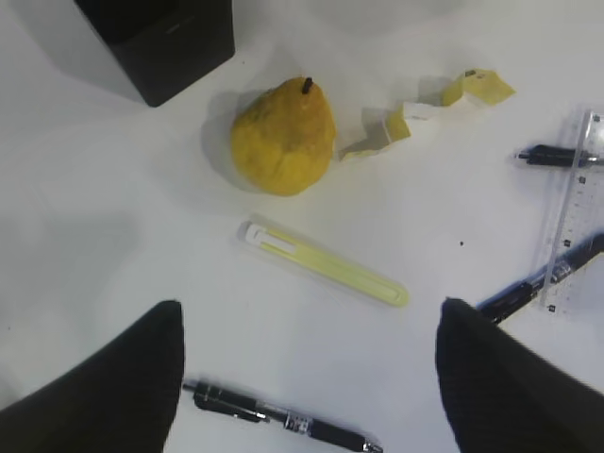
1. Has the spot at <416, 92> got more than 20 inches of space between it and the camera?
No.
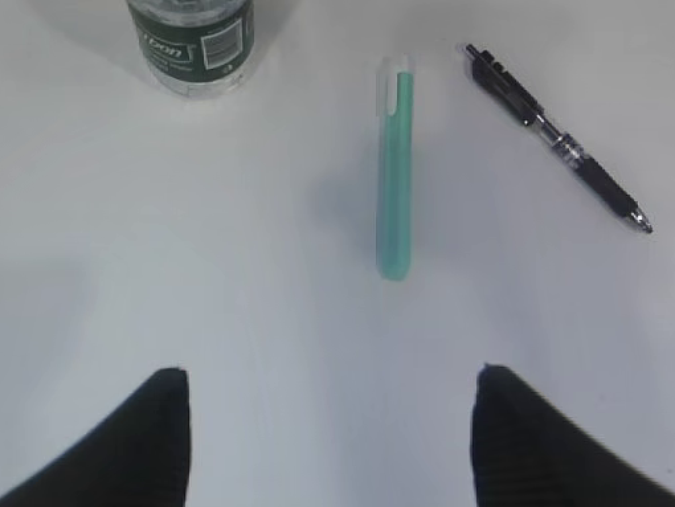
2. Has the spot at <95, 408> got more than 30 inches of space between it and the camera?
No.
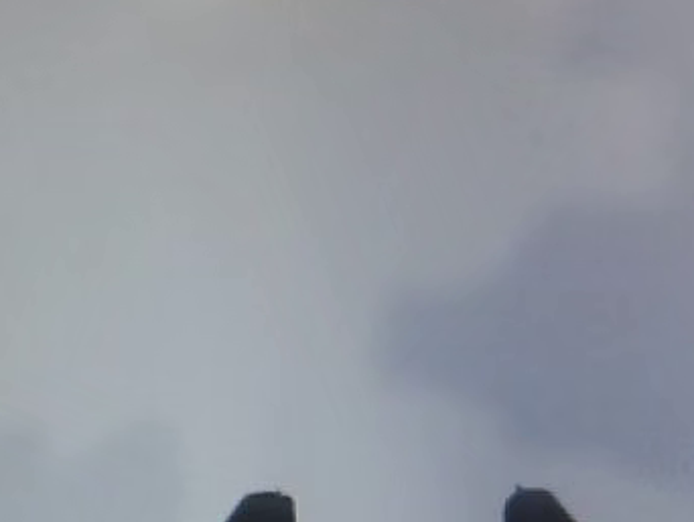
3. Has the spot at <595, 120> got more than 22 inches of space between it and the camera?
No.
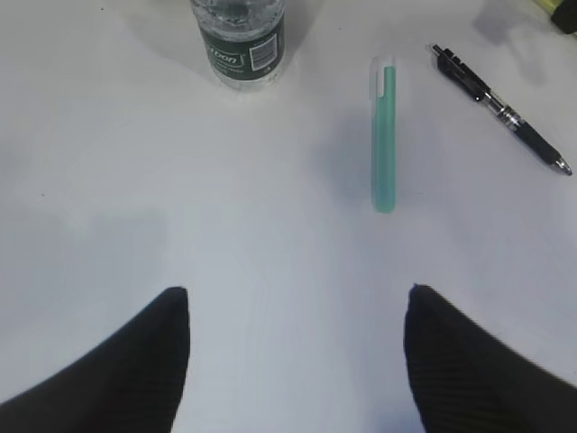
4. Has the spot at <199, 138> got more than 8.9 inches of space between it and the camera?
Yes.
